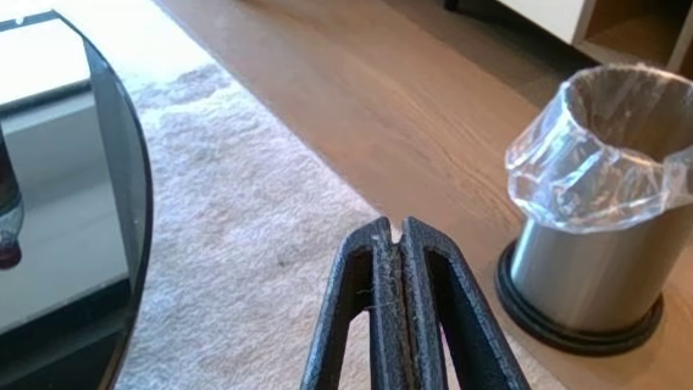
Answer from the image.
> Looking at the trash bin, how wide is it, in cm? A rough figure will do. Tell me briefly.
I'd say 23cm.
> How far into the scene is the trash bin, counting from the camera, in cm? A rough figure will do. Tell me briefly.
98cm, roughly.
> What's the real length of the trash bin, longest dimension, in cm? A rough figure will do. Tell me briefly.
It's about 37cm long.
